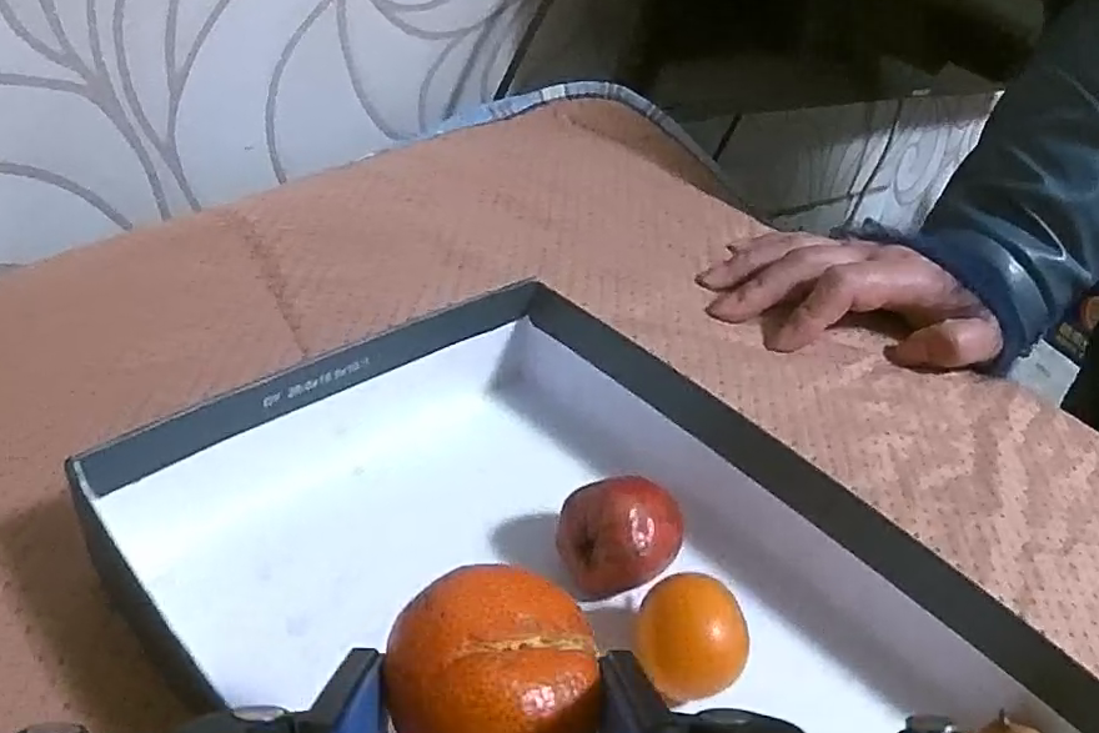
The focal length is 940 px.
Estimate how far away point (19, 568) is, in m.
0.252
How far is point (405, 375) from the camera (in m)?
0.301
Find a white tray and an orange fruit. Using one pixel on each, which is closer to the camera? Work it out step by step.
White tray: pixel (261, 531), depth ≈ 27.3 cm
Orange fruit: pixel (491, 661), depth ≈ 13.7 cm
Compare the depths: 13.7 < 27.3
Answer: orange fruit
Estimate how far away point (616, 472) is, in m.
0.311
